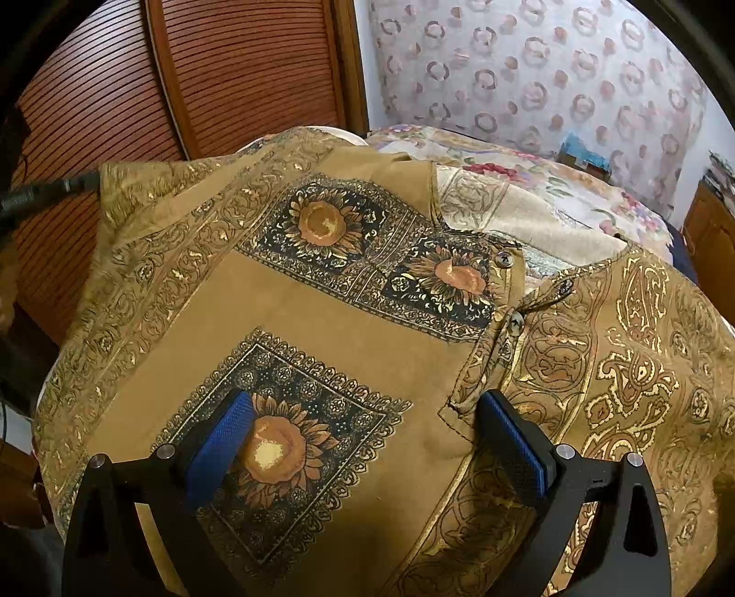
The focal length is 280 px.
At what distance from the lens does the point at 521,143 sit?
4.271ft

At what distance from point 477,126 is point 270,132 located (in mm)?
1282

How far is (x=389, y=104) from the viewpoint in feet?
5.230

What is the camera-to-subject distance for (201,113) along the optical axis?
59.2 centimetres

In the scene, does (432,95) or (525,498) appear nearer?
(525,498)

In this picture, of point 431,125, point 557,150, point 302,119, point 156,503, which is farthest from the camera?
point 431,125

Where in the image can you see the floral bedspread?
(528,184)

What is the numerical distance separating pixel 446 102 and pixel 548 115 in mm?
647

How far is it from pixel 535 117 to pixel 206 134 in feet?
5.425

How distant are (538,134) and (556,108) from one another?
0.221 m

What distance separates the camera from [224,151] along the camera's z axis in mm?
737

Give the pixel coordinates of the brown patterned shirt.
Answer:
[349,312]

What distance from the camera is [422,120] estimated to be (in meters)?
1.565

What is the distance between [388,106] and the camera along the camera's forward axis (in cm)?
160.5

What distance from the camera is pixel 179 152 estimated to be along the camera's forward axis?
62.1 cm

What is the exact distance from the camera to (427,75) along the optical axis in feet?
4.215

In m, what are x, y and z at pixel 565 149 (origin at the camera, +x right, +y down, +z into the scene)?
(1.167, -0.954, 1.143)

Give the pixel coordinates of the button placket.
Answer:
[510,294]

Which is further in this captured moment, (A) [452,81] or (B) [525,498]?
(A) [452,81]

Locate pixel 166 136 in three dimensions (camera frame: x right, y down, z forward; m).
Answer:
(-0.582, -0.518, 0.554)
